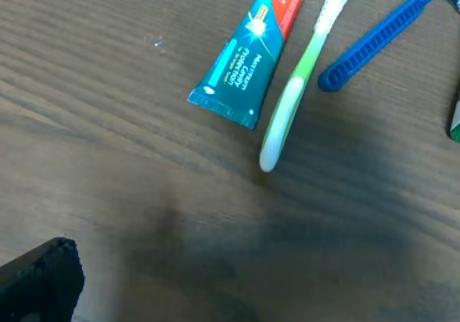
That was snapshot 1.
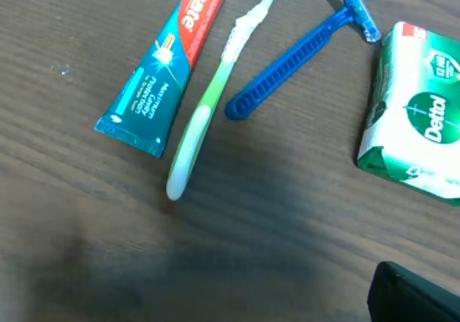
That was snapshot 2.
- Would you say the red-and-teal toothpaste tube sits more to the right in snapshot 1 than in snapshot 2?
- yes
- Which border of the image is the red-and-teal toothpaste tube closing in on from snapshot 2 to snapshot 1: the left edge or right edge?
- right edge
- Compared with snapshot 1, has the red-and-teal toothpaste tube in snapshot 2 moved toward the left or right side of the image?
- left
